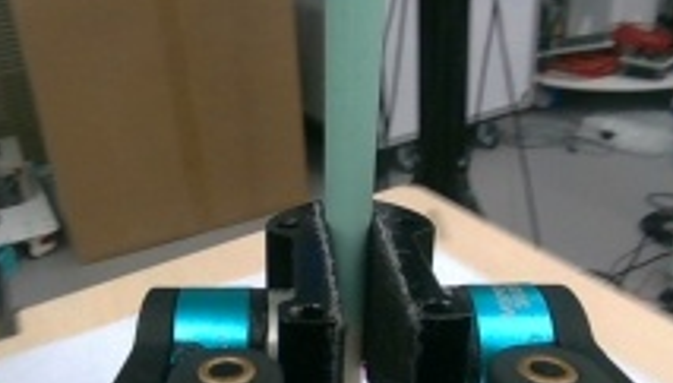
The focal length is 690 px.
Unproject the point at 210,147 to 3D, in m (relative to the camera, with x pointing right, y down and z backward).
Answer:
(-0.369, -0.127, -1.983)

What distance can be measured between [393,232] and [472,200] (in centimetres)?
157.1

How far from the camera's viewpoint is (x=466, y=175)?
1.582 meters

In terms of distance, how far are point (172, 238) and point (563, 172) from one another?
4.345 feet

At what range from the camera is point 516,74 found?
2582 millimetres

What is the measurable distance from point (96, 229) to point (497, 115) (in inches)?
59.78

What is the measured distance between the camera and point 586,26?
10.519ft

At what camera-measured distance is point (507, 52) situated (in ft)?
8.230

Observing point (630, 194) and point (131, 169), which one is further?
point (630, 194)

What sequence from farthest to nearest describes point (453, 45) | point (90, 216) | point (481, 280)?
point (90, 216) > point (453, 45) > point (481, 280)

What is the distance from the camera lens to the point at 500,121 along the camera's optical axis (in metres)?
2.742

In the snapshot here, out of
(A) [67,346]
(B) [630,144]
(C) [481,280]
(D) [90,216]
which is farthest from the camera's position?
(B) [630,144]

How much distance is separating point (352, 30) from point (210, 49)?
187.3 cm

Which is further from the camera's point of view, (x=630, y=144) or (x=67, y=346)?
(x=630, y=144)

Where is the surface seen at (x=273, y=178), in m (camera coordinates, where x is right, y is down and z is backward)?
(-0.199, -0.037, -2.129)

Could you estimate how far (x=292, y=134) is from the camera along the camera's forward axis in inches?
83.20

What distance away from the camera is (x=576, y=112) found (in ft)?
9.593

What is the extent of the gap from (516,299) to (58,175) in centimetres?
186.9

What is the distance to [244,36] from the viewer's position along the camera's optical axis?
6.332ft

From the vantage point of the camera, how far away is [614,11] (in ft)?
10.153

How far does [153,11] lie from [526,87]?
4.827ft

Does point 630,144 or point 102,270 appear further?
point 630,144

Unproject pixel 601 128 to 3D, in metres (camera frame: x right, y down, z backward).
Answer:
(0.994, -0.234, -2.716)
